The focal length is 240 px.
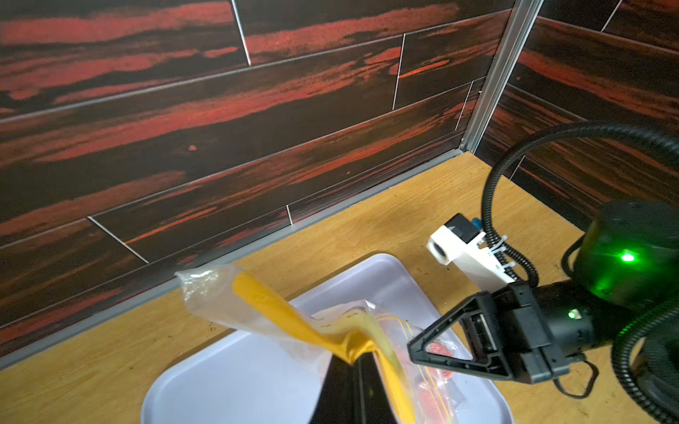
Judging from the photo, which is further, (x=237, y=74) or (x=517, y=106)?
(x=517, y=106)

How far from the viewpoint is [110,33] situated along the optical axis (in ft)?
0.658

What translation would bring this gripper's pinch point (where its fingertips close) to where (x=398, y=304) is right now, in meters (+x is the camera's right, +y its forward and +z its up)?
(0.078, 0.270, -0.079)

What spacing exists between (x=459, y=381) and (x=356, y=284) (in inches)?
7.02

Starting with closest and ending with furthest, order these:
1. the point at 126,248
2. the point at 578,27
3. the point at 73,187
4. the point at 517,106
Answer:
the point at 73,187 → the point at 126,248 → the point at 578,27 → the point at 517,106

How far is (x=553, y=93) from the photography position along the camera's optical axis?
1.493 feet

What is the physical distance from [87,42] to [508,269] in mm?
415

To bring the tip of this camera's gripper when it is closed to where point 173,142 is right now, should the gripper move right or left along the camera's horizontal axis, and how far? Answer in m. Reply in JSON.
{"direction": "left", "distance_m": 0.206}

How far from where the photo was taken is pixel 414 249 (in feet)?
1.405

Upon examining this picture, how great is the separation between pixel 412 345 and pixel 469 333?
0.052 m

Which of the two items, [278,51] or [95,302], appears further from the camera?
[95,302]

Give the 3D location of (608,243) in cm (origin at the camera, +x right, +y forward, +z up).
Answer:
(18.8, 17.2, -1.9)

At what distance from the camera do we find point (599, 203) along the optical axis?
45.9 centimetres

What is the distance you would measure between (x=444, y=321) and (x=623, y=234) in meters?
0.142

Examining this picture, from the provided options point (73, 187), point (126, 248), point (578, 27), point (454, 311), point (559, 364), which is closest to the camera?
point (559, 364)

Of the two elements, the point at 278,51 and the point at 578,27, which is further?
the point at 578,27

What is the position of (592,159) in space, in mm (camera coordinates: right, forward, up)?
(457, 444, 98)

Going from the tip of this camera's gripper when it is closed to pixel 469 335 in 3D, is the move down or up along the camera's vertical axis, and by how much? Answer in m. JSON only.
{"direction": "down", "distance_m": 0.052}

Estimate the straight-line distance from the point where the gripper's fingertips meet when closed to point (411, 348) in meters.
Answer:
0.148

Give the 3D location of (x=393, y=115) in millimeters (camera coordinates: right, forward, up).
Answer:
(87, 449, 176)

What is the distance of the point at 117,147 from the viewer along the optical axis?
0.254m

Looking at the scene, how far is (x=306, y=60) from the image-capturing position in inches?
11.87

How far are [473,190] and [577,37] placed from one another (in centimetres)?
28.3

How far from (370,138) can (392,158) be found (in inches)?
3.81

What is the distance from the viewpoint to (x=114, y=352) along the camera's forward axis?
1.076 feet

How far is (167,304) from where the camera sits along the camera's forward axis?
36.7cm

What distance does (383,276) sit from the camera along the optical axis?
393mm
